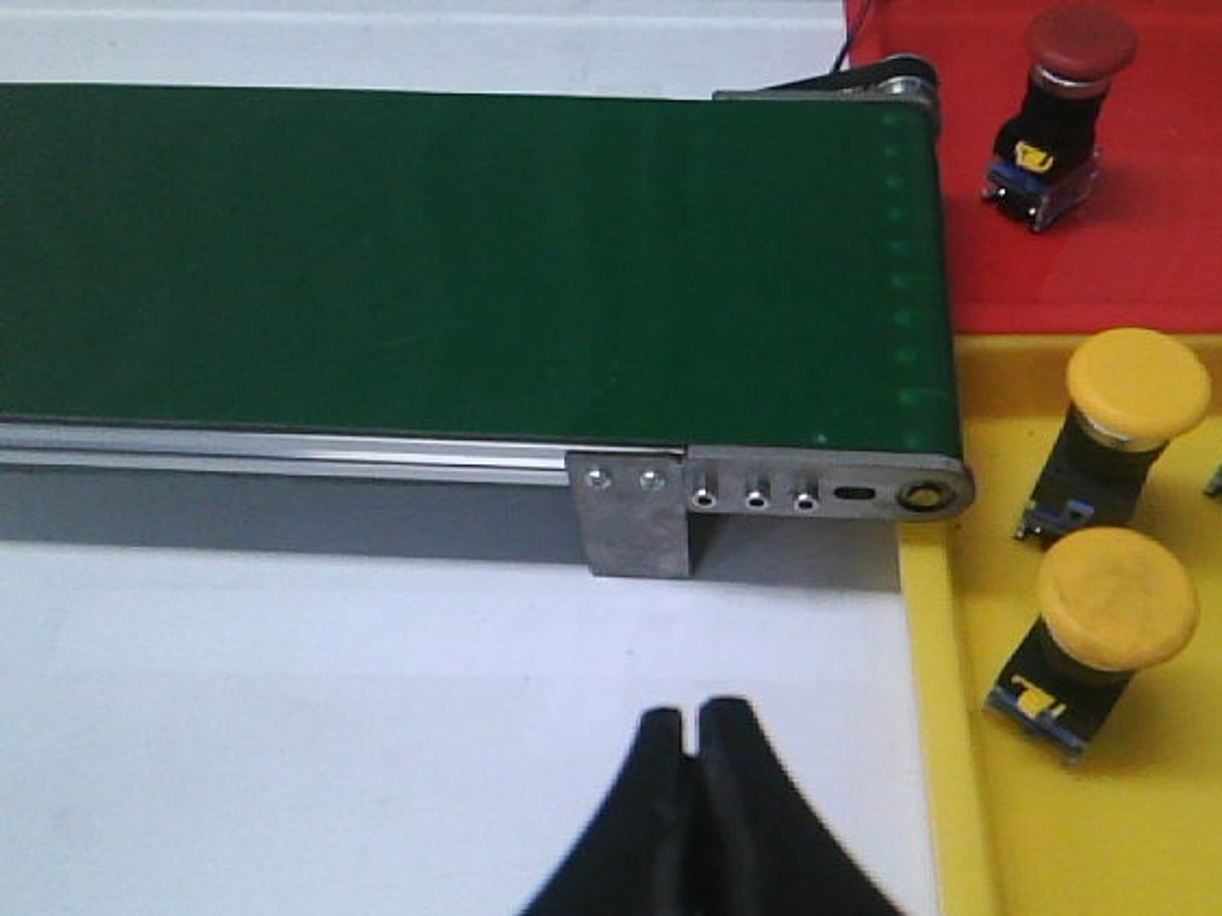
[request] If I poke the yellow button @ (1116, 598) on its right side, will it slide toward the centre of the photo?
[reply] Yes.
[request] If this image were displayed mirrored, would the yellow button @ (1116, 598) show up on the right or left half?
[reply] Left.
